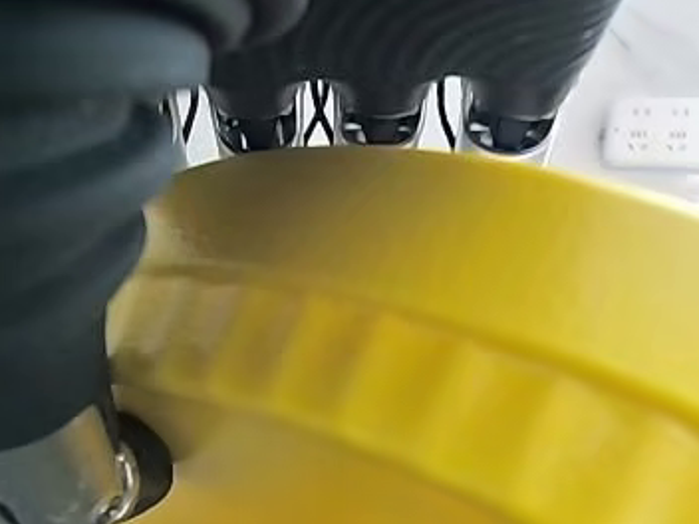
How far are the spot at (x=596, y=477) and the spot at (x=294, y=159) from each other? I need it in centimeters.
5.9 centimeters
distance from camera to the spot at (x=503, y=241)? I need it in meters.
0.078 meters
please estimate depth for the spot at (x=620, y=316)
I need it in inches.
2.8 inches
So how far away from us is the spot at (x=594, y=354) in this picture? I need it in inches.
2.7 inches
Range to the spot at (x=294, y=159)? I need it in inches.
3.7 inches
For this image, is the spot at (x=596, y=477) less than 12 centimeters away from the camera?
Yep
